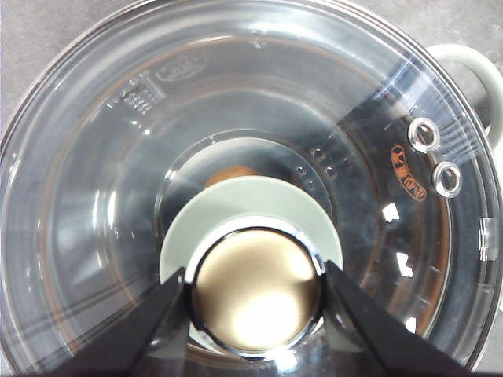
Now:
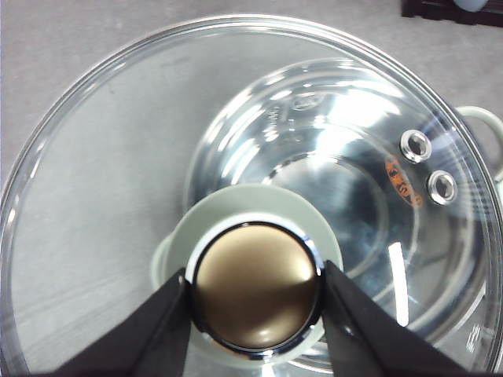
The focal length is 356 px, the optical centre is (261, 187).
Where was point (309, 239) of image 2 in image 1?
moved
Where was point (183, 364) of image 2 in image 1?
on the gripper
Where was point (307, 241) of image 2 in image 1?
moved
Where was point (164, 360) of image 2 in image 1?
on the gripper
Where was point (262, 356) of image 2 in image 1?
moved
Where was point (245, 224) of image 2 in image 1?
moved
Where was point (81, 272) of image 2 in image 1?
out of view
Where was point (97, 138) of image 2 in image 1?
out of view
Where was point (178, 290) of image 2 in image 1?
on the gripper
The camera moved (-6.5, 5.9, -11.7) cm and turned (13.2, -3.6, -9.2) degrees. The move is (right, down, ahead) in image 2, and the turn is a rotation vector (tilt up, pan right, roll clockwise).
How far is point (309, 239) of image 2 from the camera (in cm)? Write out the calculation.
In image 1: it moved, so can't triangulate
Estimated depth ≈ 11.3 cm
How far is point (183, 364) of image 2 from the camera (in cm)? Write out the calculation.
In image 1: it moves with the camera, so can't triangulate
Estimated depth ≈ 10.1 cm
